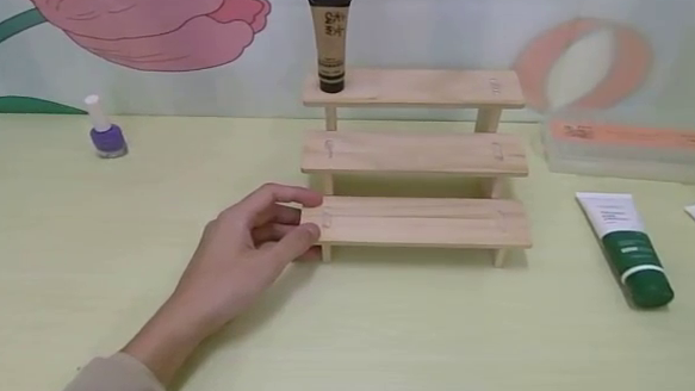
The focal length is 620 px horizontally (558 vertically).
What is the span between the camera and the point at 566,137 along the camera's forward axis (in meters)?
0.664

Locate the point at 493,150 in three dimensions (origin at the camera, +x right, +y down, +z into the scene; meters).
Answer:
(0.132, -0.046, 0.561)

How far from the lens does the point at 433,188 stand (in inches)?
25.48

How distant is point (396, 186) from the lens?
2.141 feet

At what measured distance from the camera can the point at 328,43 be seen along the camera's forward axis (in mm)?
520

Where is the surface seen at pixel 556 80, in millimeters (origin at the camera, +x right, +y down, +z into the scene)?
(225, -137, 653)

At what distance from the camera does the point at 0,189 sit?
2.100ft

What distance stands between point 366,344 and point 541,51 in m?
0.365

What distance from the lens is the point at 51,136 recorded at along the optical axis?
2.301 feet

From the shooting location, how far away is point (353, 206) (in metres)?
0.569

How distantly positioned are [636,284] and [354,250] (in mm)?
236

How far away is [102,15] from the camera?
1.948ft

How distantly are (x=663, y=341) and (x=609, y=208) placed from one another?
13.4 centimetres

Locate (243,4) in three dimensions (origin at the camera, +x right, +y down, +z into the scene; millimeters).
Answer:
(-101, -207, 577)

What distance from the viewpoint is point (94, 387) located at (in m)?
0.416

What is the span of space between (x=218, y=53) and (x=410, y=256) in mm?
306
